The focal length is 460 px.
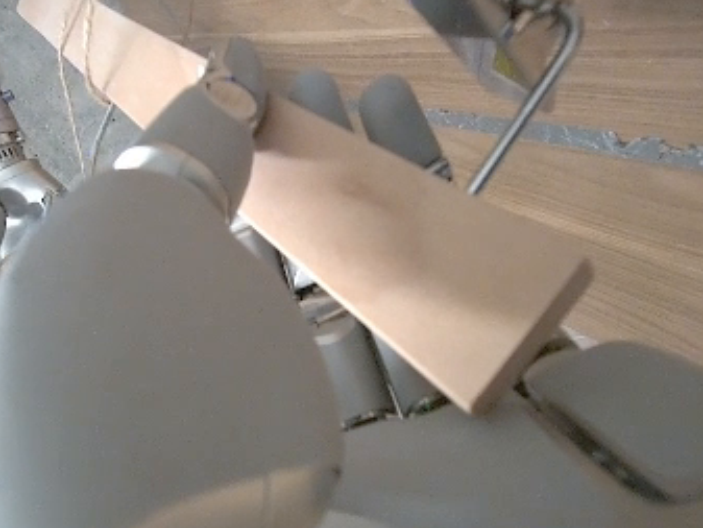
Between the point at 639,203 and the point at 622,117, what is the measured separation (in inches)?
2.67

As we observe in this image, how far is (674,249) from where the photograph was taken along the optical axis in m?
0.365

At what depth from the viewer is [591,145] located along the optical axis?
34.7 cm

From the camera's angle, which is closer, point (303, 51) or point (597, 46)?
point (597, 46)

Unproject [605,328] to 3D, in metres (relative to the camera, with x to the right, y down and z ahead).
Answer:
(0.244, 0.062, 0.505)

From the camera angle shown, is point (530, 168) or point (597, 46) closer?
point (597, 46)

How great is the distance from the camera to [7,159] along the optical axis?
39.8 cm

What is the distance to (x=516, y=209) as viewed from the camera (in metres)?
0.462

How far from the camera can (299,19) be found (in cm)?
47.6

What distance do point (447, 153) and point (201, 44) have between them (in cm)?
46.0

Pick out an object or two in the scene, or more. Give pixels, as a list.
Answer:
- plank [395,238]
- bent wire handle [535,97]

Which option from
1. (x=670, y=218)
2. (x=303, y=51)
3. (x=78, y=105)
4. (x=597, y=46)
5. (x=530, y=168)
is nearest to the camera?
(x=597, y=46)

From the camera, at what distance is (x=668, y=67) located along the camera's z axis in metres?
0.276

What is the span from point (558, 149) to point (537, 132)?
0.018 meters

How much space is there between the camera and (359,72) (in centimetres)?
47.4

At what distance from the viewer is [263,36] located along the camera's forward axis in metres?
0.554

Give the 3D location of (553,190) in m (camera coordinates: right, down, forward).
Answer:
(0.154, -0.050, 0.406)

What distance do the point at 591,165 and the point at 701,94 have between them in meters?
0.087
